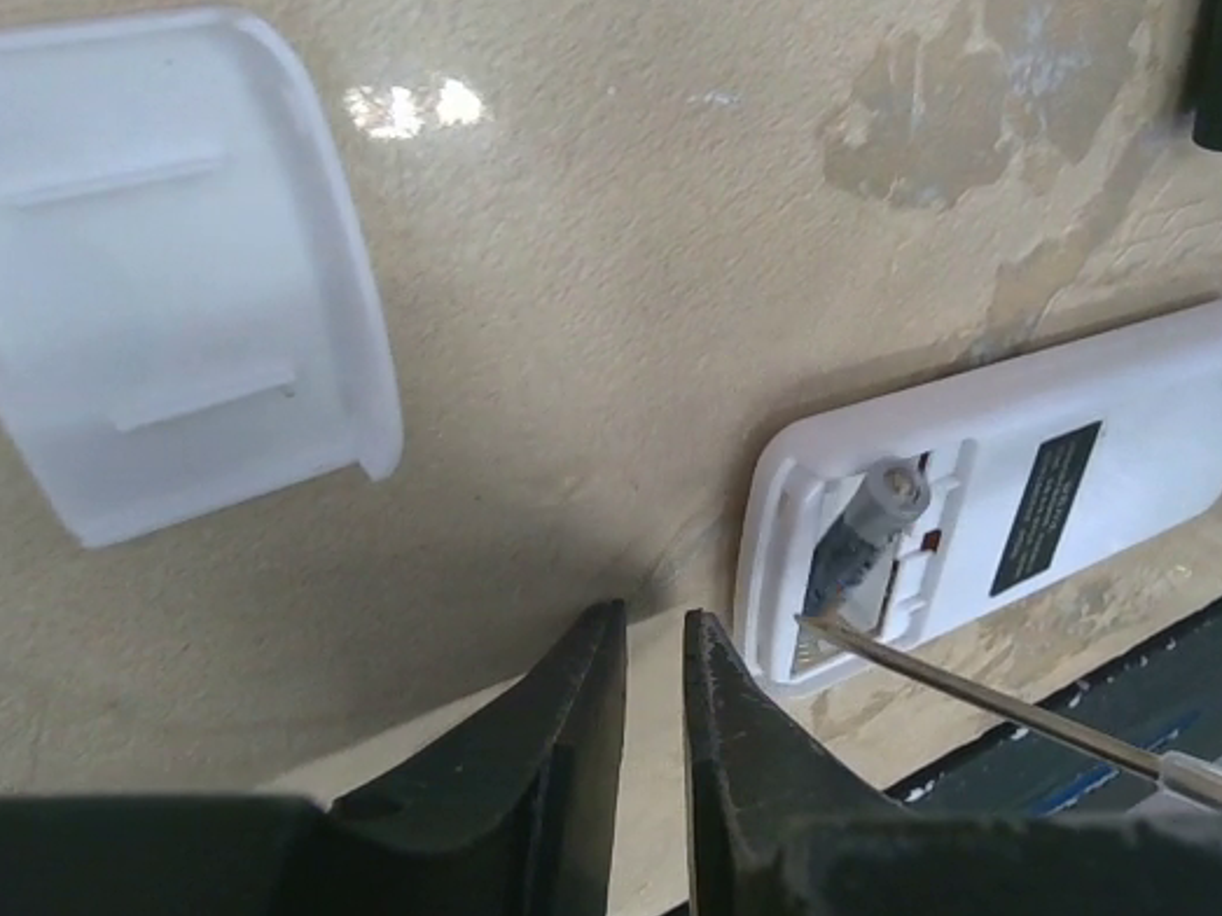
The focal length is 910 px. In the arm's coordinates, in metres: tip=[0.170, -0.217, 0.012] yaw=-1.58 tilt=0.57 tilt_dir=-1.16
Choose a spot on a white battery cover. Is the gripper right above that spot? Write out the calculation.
White battery cover: pixel (162, 283)
Where the gripper would land: (637, 606)
Offset right in the picture ≈ -0.051 m
Offset up in the picture ≈ 0.071 m
Picture right, in the arm's axes = (cos(yaw), sin(yaw)) = (cos(-1.58), sin(-1.58)) = (-0.009, -1.000)
Picture up, in the arm's axes = (-sin(yaw), cos(yaw)) = (1.000, -0.009)
Move = offset right × picture right + offset up × picture up = -0.051 × (-0.009, -1.000) + 0.071 × (1.000, -0.009) = (0.071, 0.050) m
Goal = tip + move = (0.170, -0.217) + (0.071, 0.050) = (0.241, -0.167) m
Distance to move = √(0.071² + 0.050²) = 0.087 m
Lined up (within 0.02 m)? 0.087 ≥ 0.02, so no
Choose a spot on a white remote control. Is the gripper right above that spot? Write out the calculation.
White remote control: pixel (1108, 456)
Where the gripper would land: (637, 606)
Offset right in the picture ≈ 0.092 m
Offset up in the picture ≈ 0.010 m
Picture right, in the arm's axes = (cos(yaw), sin(yaw)) = (cos(-1.58), sin(-1.58)) = (-0.009, -1.000)
Picture up, in the arm's axes = (-sin(yaw), cos(yaw)) = (1.000, -0.009)
Move = offset right × picture right + offset up × picture up = 0.092 × (-0.009, -1.000) + 0.010 × (1.000, -0.009) = (0.009, -0.092) m
Goal = tip + move = (0.170, -0.217) + (0.009, -0.092) = (0.179, -0.309) m
Distance to move = √(0.009² + (-0.092)²) = 0.092 m
Lined up (within 0.02 m)? 0.092 ≥ 0.02, so no
